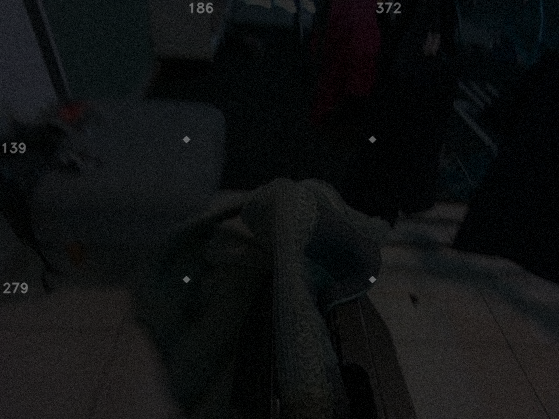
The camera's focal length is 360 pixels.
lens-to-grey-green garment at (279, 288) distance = 7 cm.
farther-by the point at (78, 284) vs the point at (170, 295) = 84 cm.
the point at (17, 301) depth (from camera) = 91 cm.
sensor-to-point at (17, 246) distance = 94 cm.
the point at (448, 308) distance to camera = 104 cm.
